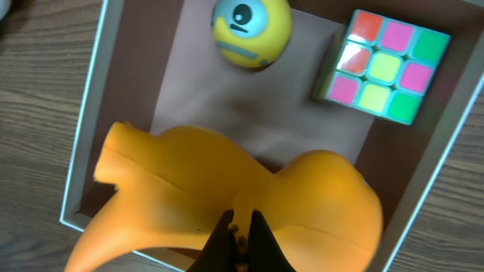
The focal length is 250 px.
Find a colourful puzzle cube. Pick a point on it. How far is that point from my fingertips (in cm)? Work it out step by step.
Where the fingertips would meet: at (239, 225), depth ≈ 9.5 cm
Colourful puzzle cube: at (392, 50), depth ≈ 14.6 cm
Ahead = object depth - fingertip depth = 14.6 - 9.5 = 5.1 cm
Right of the fingertips ≈ 9.2 cm
Down from the fingertips ≈ -8.6 cm
Distance = √(ahead² + right² + down²) = √(5.1² + 9.2² + (-8.6)²) = 13.6 cm
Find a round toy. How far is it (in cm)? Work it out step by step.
Position in the image: (251, 22)
Edges: (213, 33), (290, 33)
Size in pixels = 290 - 213 = 77 px
True size ≈ 5.2 cm
Distance from the camera = focal length × true size / size in pixels = 250 × 5.2 / 77 = 16.9 cm
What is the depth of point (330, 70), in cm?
16.0
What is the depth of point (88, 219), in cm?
16.7
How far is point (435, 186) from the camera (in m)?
0.209
